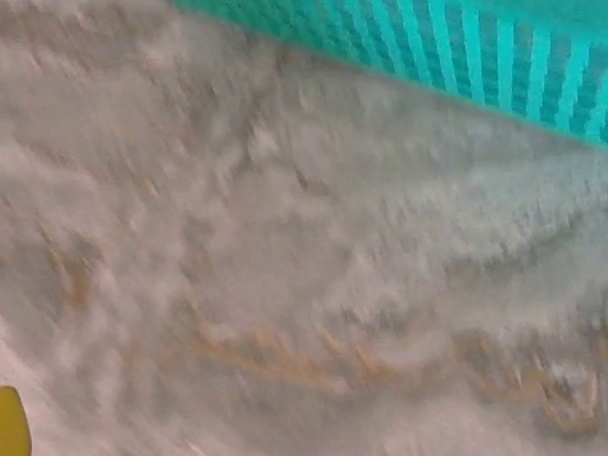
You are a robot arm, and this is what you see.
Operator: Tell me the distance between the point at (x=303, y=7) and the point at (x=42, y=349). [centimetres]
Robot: 16.2
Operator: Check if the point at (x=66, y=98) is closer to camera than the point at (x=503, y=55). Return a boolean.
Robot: False
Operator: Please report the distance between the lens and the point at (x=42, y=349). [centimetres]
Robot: 24.5
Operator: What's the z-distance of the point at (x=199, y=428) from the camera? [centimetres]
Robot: 22.2
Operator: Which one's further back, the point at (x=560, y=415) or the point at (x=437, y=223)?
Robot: point at (x=437, y=223)
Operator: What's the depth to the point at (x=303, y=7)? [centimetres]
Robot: 22.1
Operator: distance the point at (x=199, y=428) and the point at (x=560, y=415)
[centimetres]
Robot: 12.0
